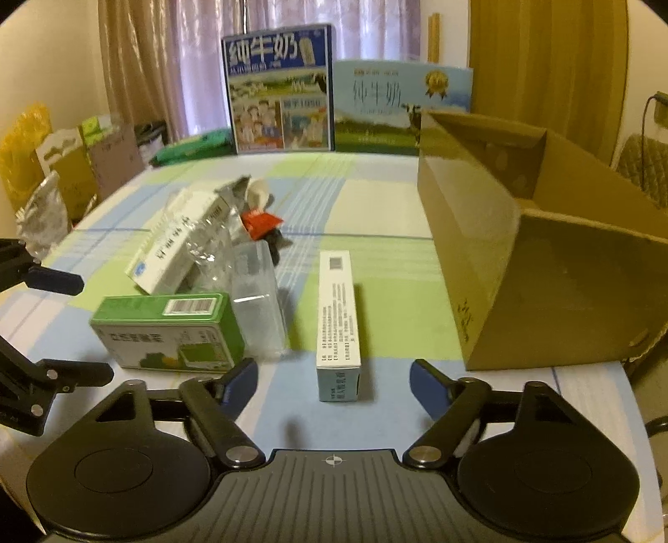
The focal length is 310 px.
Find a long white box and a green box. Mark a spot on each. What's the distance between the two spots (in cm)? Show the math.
Long white box: pixel (338, 318), depth ≈ 20.9 cm
Green box: pixel (168, 333), depth ≈ 19.1 cm
Difference across the image ≈ 11.6 cm
Depth difference = 20.9 − 19.1 = 1.8 cm
Straight-line distance = √(difference across the image² + depth difference²) = √(11.6² + 1.8²) = 11.7 cm
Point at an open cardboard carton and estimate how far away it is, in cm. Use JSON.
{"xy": [543, 267], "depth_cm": 14.8}
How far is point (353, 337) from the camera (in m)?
0.195
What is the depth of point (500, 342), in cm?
19.0
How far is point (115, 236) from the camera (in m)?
0.405
